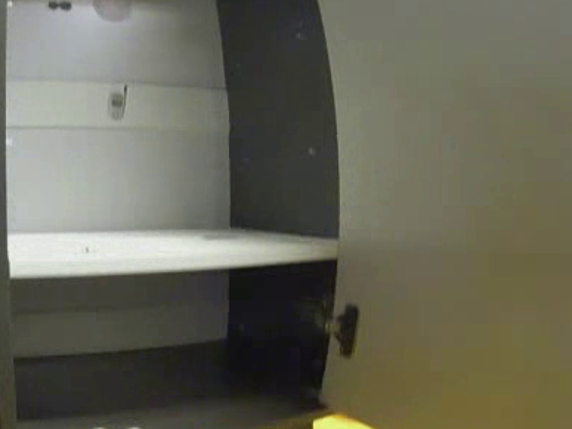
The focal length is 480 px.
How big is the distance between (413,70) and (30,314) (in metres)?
0.545

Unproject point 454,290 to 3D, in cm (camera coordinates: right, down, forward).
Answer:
(14.9, 6.7, 38.1)

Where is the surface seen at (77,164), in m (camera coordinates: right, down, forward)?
(-0.266, -0.075, 0.564)

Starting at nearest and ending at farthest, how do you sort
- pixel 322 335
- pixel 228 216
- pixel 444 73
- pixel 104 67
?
pixel 444 73 < pixel 322 335 < pixel 104 67 < pixel 228 216

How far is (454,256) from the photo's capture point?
1.258ft

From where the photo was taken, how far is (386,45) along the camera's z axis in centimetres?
43.7

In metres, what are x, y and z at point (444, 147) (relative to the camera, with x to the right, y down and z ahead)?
(0.143, -0.062, 0.394)

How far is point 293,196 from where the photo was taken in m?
0.580

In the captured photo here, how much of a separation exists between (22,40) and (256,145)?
356mm

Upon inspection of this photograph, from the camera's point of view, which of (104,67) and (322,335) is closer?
(322,335)

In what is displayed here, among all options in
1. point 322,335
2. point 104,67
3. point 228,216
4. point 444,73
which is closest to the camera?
point 444,73

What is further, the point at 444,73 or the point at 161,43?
the point at 161,43

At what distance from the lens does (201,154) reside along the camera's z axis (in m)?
0.675

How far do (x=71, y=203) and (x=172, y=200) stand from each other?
0.144 m

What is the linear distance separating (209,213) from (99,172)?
0.581ft

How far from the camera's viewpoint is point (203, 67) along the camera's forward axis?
0.681 m

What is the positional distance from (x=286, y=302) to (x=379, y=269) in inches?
6.33

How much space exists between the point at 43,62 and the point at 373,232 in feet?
1.546

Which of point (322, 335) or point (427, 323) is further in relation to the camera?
point (322, 335)

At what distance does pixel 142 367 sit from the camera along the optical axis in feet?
1.808

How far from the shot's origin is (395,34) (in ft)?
1.402

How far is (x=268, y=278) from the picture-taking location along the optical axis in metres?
0.601

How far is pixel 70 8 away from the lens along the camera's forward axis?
1.834ft
